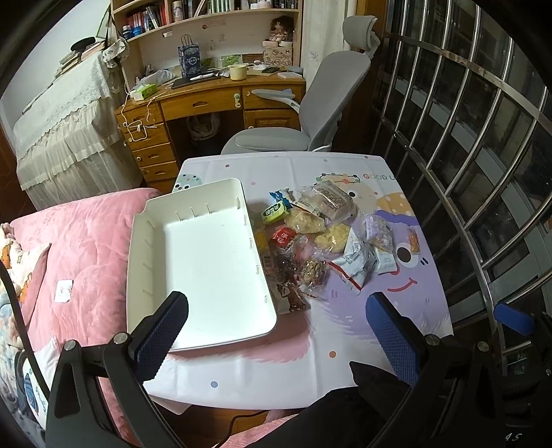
Question: What is the depth value of the point at (169, 174)?
Answer: approx. 1385 millimetres

Question: What's the z-distance of the point at (271, 272) from the camera?
Answer: approx. 400 millimetres

Question: How far does the camera sit from the point at (357, 123)?
Answer: approx. 872 millimetres

Question: What's the camera's distance to the point at (348, 174)?
Answer: approx. 570 millimetres

Question: depth from camera for the point at (194, 90)
Answer: approx. 906 millimetres

Question: From the viewpoint of this shot, is the point at (216, 276) under 200 millimetres away? Yes or no?
Answer: no

Question: I want to know how far the point at (212, 60) is from the camera.
Answer: approx. 1126 millimetres

